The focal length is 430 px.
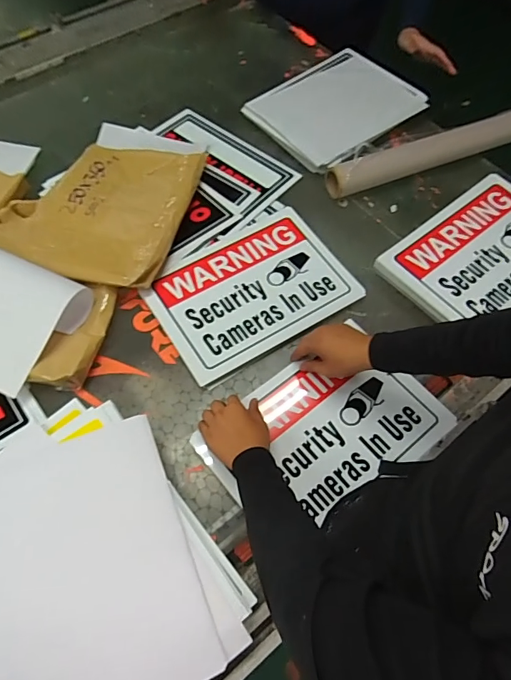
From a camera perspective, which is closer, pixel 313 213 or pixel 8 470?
pixel 8 470

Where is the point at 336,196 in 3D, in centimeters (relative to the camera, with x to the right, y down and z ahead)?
(17.7, -30.5, 96.5)

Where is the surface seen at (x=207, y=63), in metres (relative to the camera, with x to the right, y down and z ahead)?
(-0.124, -0.719, 1.221)

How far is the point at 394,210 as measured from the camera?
960 millimetres

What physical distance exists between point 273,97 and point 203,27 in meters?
0.394

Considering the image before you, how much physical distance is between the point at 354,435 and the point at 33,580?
0.505 metres

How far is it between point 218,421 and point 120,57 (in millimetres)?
1067

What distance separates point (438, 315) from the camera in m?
0.788

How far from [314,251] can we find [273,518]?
21.39 inches

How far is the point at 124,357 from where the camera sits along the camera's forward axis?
0.786 meters

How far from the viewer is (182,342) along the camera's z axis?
0.785m

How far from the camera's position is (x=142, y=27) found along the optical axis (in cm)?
131.1

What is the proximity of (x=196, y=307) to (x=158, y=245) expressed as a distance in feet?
0.426

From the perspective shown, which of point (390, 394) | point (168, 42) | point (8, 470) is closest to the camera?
point (8, 470)

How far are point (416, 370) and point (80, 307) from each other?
571mm

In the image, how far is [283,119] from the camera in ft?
3.580

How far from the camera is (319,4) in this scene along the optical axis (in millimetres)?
1323

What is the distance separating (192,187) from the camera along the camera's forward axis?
96.3cm

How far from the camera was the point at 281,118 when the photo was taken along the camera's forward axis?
3.573 feet

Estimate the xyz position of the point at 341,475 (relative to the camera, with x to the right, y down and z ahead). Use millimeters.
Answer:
(133, 211, 650)

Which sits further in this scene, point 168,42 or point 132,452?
point 168,42

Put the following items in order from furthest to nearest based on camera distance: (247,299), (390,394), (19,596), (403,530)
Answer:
(247,299), (390,394), (19,596), (403,530)

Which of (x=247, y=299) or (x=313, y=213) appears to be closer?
(x=247, y=299)
